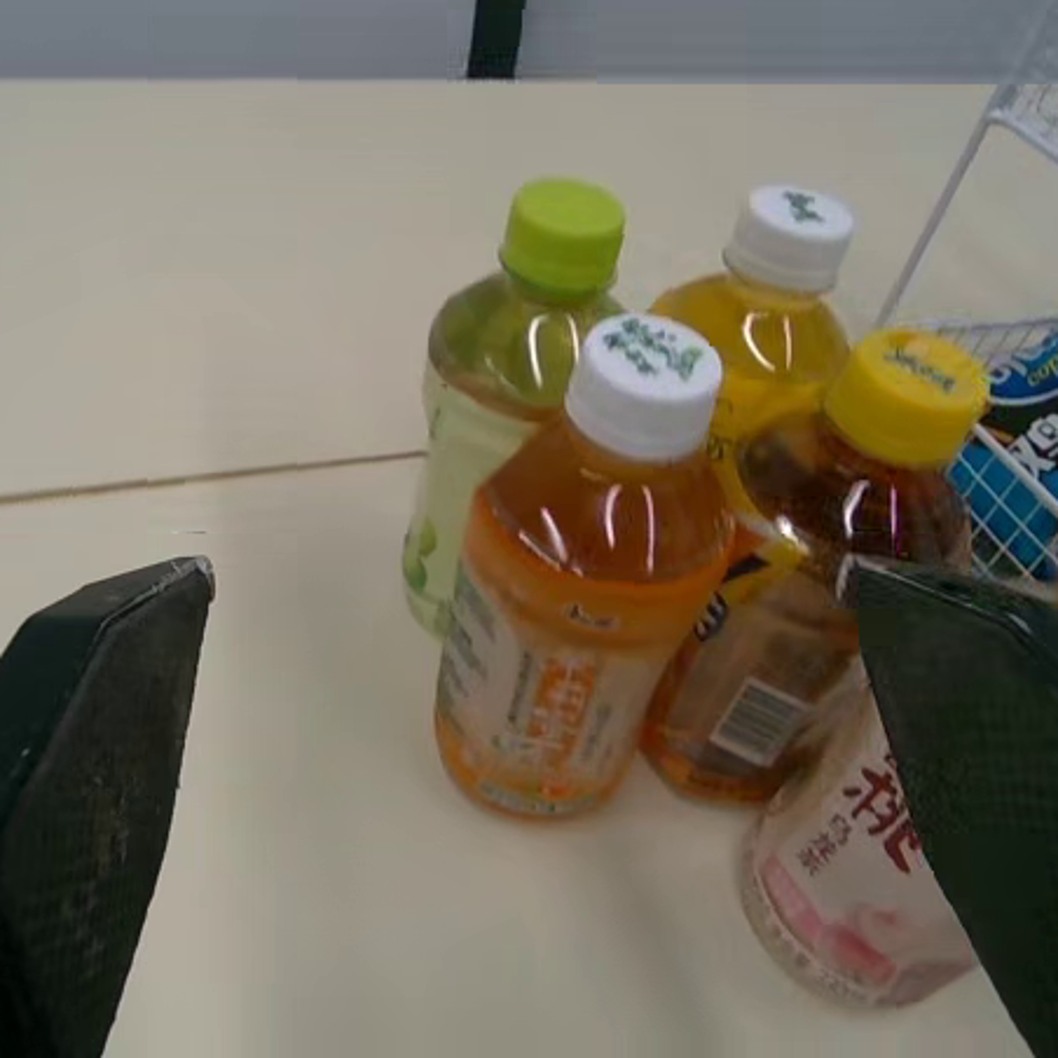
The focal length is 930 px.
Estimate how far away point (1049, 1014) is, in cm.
6.9
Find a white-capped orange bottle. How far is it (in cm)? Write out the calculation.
Pixel: (576, 614)
Edge pixels: (470, 510), (694, 621)
Size in the image = √((694 − 470)² + (621 − 510)²) = 250 px
Real size ≈ 5.7 cm
Depth = focal length × real size ÷ size in the image = 930 × 5.7 ÷ 250 = 21.2 cm
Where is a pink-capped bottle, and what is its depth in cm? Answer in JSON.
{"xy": [869, 871], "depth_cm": 21.0}
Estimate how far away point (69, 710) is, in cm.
6.5
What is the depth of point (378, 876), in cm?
26.6
